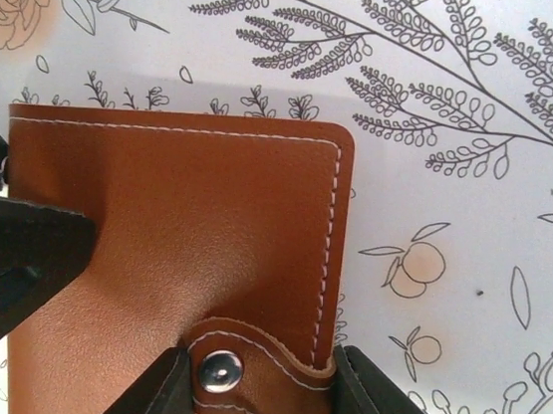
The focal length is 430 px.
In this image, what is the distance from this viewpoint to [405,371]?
0.10 metres

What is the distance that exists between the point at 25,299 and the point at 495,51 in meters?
0.11

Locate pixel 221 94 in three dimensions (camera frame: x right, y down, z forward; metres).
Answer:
(-0.013, -0.026, 0.098)

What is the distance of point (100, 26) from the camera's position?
0.10m

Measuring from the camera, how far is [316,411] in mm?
83

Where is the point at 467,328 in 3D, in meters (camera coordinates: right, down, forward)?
(0.043, 0.027, 0.096)

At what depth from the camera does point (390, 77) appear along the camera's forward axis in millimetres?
92

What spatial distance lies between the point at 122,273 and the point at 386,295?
0.06 metres

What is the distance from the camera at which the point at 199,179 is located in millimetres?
87

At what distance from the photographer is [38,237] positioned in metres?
0.08

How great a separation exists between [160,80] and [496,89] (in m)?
0.07

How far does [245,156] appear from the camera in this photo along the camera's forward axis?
0.281 feet

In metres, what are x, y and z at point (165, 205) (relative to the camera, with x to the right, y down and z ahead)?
(-0.023, 0.000, 0.089)

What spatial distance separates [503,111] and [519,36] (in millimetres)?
15

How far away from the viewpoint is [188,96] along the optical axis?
3.89 inches

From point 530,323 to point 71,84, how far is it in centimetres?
11.9

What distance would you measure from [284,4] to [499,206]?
0.06 meters

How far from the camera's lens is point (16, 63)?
10.4 cm
